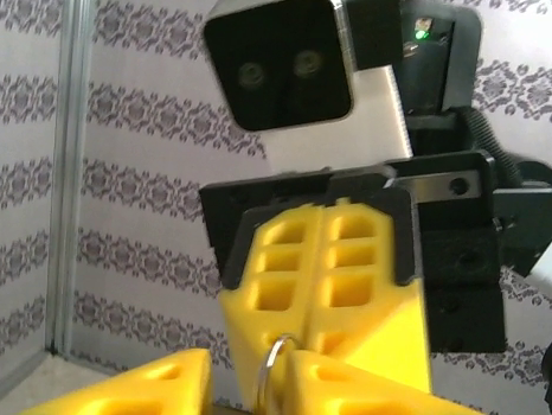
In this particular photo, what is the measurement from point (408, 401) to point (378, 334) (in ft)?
0.097

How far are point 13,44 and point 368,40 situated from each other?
676 mm

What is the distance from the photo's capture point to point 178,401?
0.070 metres

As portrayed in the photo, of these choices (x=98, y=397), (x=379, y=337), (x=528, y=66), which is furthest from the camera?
(x=528, y=66)

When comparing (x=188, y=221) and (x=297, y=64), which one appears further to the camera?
(x=188, y=221)

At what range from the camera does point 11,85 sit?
0.660 meters

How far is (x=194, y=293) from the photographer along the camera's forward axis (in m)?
0.846

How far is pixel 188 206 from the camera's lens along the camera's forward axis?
31.74 inches

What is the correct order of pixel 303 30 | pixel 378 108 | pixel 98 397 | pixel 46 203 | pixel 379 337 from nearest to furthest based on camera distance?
pixel 98 397 < pixel 379 337 < pixel 303 30 < pixel 378 108 < pixel 46 203

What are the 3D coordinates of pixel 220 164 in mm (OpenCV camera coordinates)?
(-93, -72, 777)

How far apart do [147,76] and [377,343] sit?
743mm

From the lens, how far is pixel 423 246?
162 mm

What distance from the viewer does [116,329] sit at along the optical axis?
89.7 cm

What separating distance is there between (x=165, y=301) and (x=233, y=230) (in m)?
0.733

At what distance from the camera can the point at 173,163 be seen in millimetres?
792

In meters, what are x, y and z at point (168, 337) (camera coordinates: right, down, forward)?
(-0.205, 0.247, 0.879)

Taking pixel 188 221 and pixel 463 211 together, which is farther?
pixel 188 221

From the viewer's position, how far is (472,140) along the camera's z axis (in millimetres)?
231

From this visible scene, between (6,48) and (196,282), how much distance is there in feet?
1.580

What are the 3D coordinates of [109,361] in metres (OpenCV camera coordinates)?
(-0.335, 0.309, 0.917)

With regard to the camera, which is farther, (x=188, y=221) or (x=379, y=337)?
(x=188, y=221)

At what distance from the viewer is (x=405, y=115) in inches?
8.57

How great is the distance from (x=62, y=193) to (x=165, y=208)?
195 millimetres
